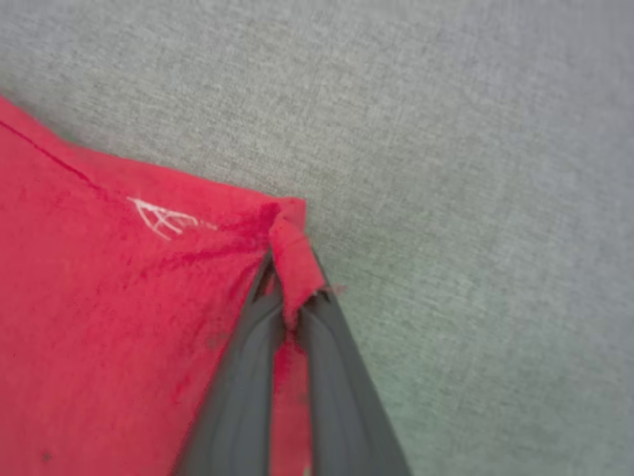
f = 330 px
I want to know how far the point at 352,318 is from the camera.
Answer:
Its depth is about 10.7cm.
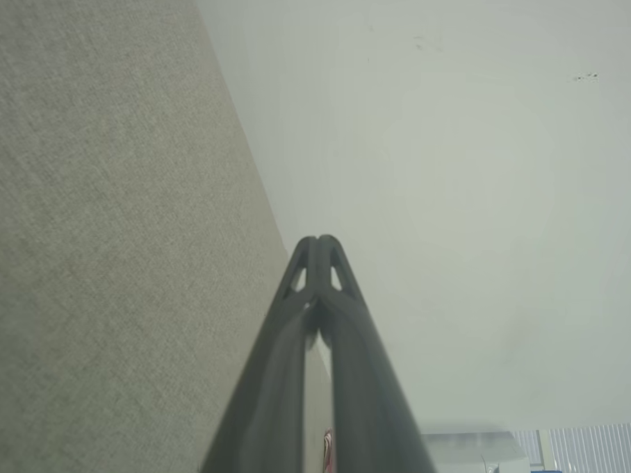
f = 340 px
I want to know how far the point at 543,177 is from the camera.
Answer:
Its depth is about 57.2cm.
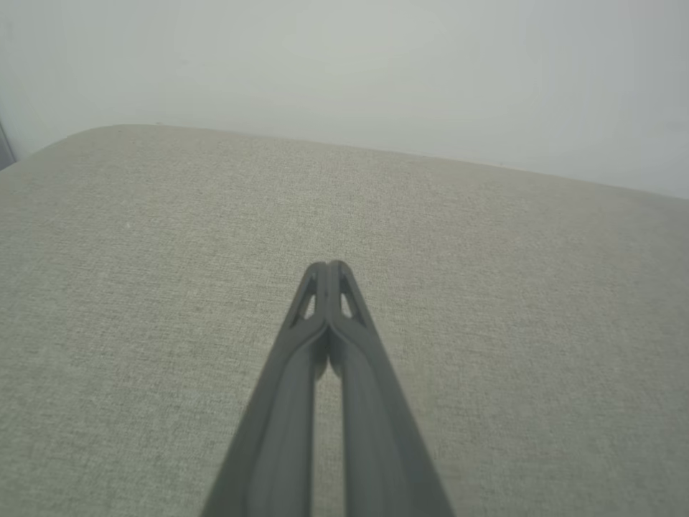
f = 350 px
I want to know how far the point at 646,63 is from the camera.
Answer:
Its depth is about 53.1cm.
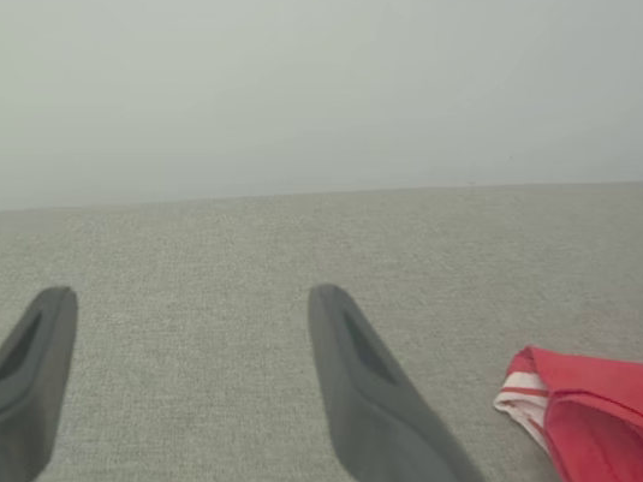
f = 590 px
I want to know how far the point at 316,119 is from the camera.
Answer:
Its depth is about 65.6cm.
